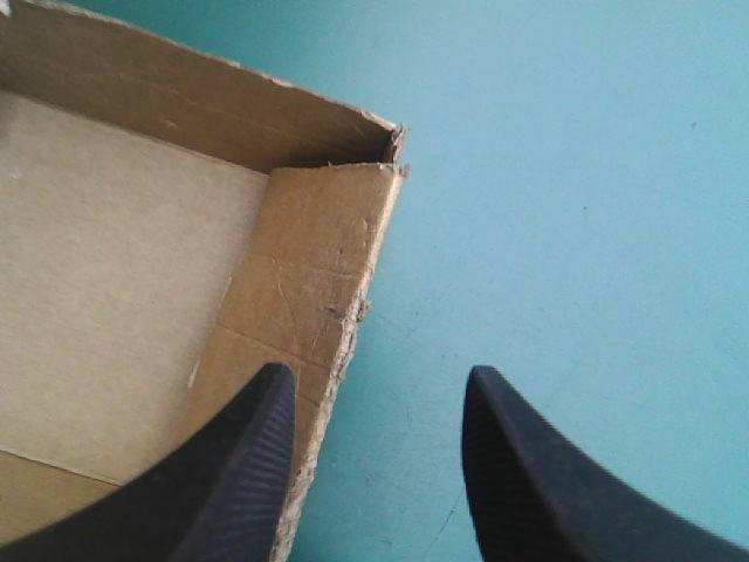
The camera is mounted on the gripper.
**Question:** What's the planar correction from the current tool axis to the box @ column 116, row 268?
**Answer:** 13.3 centimetres left, 3.9 centimetres down

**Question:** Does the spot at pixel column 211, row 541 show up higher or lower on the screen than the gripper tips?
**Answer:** lower

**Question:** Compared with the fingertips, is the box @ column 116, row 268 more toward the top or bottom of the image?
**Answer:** top

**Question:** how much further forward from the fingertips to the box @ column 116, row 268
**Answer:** 17.2 centimetres

